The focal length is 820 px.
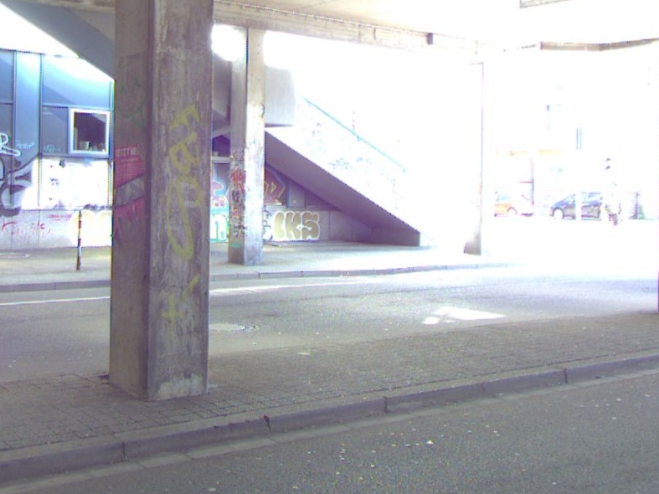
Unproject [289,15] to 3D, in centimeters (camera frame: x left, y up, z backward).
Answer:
(80, 443, -1641)

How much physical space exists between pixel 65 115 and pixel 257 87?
437 cm

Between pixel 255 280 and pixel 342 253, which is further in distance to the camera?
pixel 342 253

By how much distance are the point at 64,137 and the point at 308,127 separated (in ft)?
18.7

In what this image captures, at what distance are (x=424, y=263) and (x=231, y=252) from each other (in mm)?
4188

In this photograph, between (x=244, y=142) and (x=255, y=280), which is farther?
(x=244, y=142)

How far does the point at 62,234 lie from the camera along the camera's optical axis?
17143 millimetres

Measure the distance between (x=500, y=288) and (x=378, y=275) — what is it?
2.19 m

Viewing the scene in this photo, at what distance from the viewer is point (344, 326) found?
28.6 feet

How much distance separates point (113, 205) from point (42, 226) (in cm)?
1239

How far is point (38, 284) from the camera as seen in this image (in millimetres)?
11699

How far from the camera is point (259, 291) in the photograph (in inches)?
453

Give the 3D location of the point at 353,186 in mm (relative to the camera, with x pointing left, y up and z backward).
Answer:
(-529, 1429, -20533)

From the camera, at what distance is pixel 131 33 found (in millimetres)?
5103

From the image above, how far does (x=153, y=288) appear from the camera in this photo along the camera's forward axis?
5208 millimetres

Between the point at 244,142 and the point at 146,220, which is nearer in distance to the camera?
the point at 146,220

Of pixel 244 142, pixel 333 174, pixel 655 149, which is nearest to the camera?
pixel 655 149

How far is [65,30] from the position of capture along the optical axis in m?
14.7

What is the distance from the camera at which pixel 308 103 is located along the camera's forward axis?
71.9 feet

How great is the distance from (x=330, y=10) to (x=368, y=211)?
653cm

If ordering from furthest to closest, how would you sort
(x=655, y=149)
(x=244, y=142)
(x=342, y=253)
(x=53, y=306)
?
(x=342, y=253)
(x=244, y=142)
(x=655, y=149)
(x=53, y=306)

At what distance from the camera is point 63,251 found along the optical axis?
15630 mm

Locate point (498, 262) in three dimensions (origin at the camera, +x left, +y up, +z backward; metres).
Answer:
(-3.34, -0.28, -18.22)
